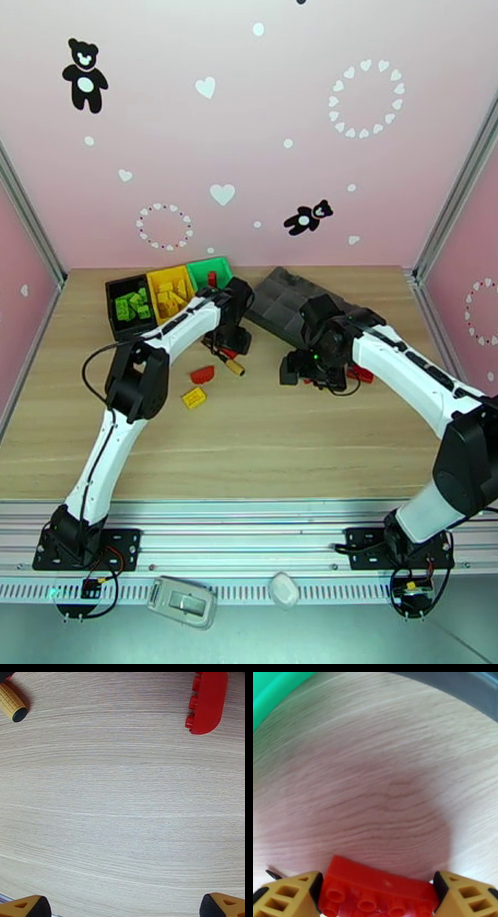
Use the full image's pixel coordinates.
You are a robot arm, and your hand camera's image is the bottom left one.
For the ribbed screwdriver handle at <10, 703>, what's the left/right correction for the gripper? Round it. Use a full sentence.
Compared with the fingertips, the ribbed screwdriver handle at <10, 703> sits off to the side by 0.11 meters to the left.

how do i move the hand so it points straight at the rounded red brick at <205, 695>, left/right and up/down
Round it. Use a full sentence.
To point right at the rounded red brick at <205, 695>, I need to shift 0.06 meters to the right and 0.09 meters up.

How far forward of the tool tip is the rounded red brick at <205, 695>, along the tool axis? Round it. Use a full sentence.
Only counting the approach direction, the rounded red brick at <205, 695> is forward of the fingertip plane by 0.09 meters.

